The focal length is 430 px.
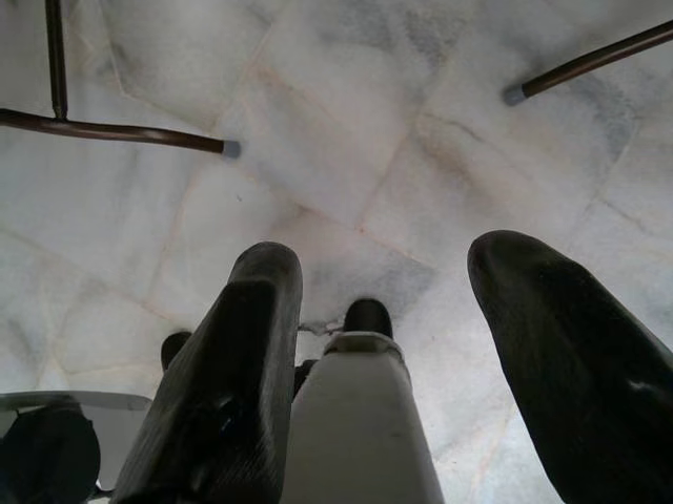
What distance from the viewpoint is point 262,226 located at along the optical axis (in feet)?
2.17

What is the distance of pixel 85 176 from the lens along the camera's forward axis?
2.267 ft

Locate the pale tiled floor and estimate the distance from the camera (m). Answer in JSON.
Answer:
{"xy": [347, 135], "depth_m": 0.654}

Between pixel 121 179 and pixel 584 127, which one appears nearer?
pixel 584 127

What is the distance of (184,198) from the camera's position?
2.214 feet

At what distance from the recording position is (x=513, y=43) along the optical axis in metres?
0.63

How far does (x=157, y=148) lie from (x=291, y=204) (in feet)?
0.79

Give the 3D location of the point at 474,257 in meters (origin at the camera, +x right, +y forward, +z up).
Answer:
(0.032, 0.101, -0.003)

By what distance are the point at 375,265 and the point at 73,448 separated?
42.8 centimetres

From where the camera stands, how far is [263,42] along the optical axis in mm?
675

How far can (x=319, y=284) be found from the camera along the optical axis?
0.65 m

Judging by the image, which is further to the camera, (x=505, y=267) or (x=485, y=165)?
(x=485, y=165)

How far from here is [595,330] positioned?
6.3 cm

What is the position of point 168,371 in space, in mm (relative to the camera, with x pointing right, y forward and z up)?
(-26, 64, -19)

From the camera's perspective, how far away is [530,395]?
7.8 centimetres

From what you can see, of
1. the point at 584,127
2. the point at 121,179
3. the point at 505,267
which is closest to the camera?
the point at 505,267

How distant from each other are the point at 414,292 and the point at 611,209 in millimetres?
306

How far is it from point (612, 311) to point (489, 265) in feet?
0.10
